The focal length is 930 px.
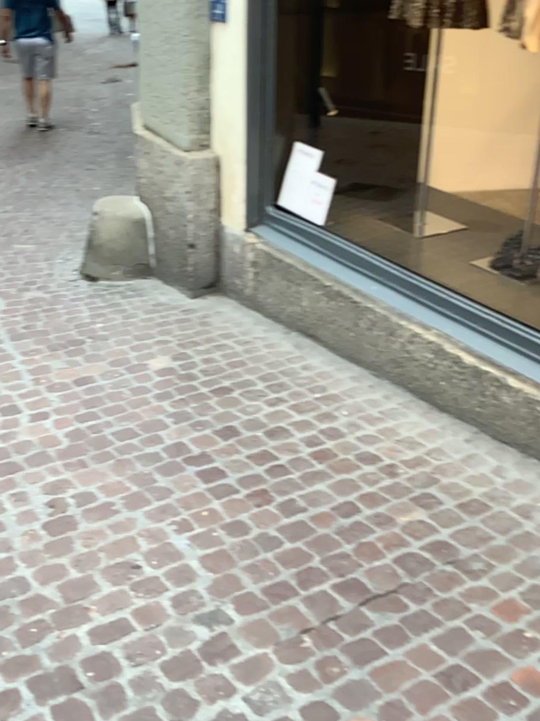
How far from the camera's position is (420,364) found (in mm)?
3493

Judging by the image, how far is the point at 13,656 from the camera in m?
2.32

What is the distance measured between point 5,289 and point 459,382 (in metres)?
2.58

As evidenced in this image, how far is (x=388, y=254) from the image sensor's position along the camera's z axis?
4013 mm

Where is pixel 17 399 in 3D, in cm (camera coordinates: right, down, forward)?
(-97, 15, 365)

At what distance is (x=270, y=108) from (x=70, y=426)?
1746 millimetres

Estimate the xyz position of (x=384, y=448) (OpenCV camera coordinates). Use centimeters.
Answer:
(39, 30, 320)

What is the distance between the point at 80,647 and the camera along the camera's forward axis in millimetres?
2333

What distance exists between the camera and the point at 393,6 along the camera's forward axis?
140 inches

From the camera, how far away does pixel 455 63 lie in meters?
4.63

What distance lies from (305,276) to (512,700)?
2.27 meters

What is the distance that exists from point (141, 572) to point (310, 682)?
25.0 inches

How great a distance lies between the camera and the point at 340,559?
2641mm

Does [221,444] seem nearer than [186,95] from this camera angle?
Yes

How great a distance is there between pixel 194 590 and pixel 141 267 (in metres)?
2.75

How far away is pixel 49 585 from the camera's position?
2569mm

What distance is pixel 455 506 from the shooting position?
2861mm

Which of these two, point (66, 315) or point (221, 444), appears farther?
point (66, 315)

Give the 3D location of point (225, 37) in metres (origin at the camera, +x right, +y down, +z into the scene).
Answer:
(-0.20, -1.44, 4.16)

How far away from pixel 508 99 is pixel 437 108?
1.37ft
